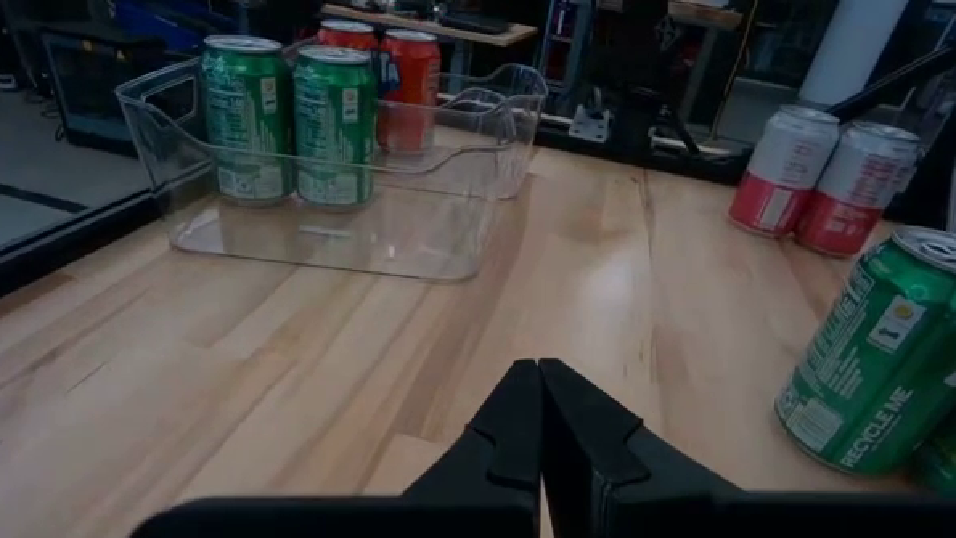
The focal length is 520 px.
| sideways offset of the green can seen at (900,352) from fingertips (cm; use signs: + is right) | 18.0 |
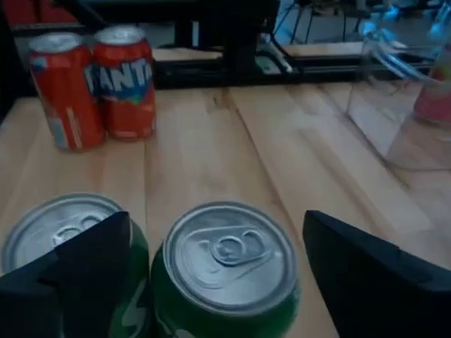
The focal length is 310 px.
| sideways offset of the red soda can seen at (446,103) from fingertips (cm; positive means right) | 32.6 |
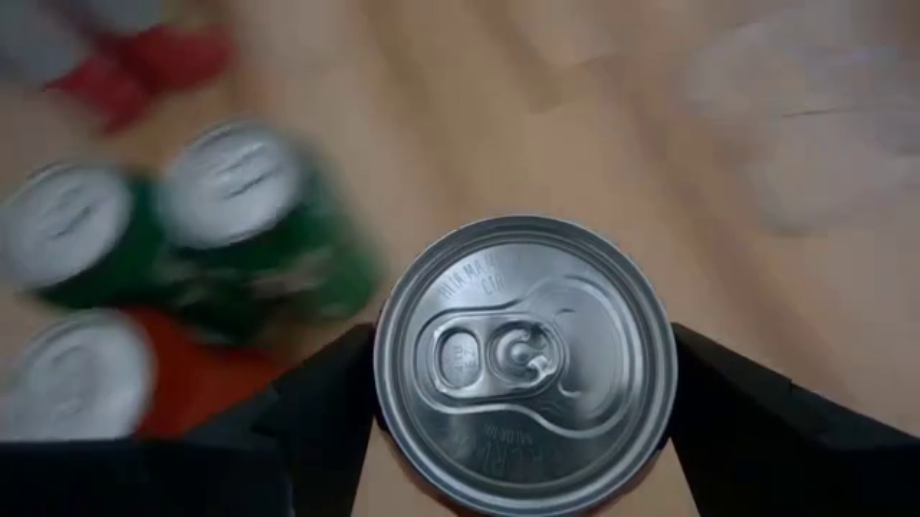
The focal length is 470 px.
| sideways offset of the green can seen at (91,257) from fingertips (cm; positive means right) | -15.3 |
